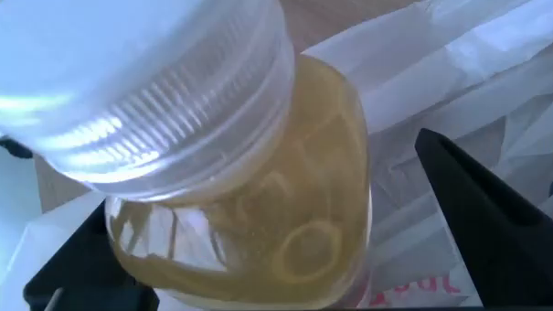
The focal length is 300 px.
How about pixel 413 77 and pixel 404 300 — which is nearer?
pixel 404 300

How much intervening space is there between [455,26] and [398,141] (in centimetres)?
9.2

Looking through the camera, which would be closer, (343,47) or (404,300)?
(404,300)

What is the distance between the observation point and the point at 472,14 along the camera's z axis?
0.199 m

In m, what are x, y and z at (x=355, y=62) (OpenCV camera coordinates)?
(0.054, -0.063, 0.204)

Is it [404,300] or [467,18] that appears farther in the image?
[467,18]

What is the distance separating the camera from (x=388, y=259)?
0.172m

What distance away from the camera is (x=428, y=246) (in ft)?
0.557

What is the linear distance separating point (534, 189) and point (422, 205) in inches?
2.29

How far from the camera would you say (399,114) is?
0.645ft

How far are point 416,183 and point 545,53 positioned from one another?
0.363 ft

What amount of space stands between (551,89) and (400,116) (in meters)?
0.090

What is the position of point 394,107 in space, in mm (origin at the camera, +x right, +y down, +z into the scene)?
(78, -32, 198)

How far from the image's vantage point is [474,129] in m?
0.192

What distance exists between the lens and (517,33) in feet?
0.620

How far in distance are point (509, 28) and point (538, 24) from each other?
0.014m

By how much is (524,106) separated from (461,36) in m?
0.062

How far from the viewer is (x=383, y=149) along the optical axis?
19.4cm

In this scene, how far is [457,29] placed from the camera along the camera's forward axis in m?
0.206

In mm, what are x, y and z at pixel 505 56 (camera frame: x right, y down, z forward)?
(149, -65, 195)

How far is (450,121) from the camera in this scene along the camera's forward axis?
19.7 cm
